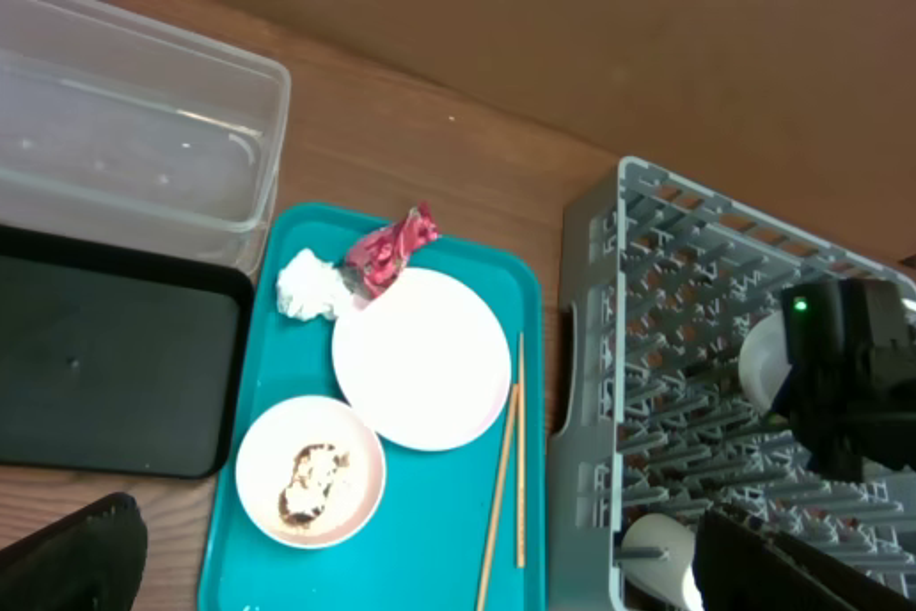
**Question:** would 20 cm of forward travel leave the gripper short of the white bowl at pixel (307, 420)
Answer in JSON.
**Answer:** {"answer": true}

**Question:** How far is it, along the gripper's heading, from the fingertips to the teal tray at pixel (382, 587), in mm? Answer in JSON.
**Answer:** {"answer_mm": 272}

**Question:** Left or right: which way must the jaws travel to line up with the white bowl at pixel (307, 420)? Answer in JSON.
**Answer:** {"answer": "left"}

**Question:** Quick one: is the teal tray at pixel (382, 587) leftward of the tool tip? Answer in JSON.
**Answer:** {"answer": true}

